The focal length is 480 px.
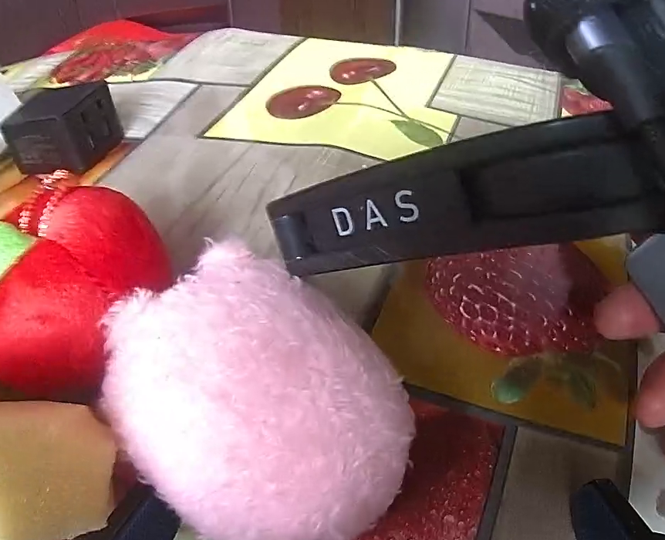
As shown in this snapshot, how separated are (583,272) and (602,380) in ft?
0.145

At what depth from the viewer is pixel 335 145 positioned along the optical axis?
0.207m

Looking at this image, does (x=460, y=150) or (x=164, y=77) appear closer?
(x=460, y=150)

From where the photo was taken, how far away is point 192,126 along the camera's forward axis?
0.778 ft

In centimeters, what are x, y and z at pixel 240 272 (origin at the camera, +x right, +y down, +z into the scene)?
(-1.9, 0.0, 9.6)

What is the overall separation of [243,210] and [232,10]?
0.516 meters

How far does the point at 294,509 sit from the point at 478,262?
0.107 metres

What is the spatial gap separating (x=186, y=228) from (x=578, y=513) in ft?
0.528

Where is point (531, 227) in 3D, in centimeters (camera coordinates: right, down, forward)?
(3.1, -0.8, 7.1)

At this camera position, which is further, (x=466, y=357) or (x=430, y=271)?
(x=430, y=271)

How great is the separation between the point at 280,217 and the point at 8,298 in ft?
0.233

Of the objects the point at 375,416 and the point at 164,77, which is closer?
the point at 375,416

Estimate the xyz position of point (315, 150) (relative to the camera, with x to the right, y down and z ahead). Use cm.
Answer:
(-0.8, -5.3, 20.5)

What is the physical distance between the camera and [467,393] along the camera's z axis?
121 millimetres

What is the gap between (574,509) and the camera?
0.305 feet

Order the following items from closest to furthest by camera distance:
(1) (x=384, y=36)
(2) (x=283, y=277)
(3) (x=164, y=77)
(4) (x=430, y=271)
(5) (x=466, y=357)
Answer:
(2) (x=283, y=277), (5) (x=466, y=357), (4) (x=430, y=271), (3) (x=164, y=77), (1) (x=384, y=36)

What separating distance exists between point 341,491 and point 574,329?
0.096 metres

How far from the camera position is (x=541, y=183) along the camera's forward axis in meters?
0.067

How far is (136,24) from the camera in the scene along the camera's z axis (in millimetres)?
624

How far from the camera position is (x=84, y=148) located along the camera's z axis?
8.52 inches

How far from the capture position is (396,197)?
0.085 m

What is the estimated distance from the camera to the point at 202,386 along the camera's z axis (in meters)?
0.078

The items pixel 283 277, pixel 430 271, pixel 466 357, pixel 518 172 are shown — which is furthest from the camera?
pixel 430 271
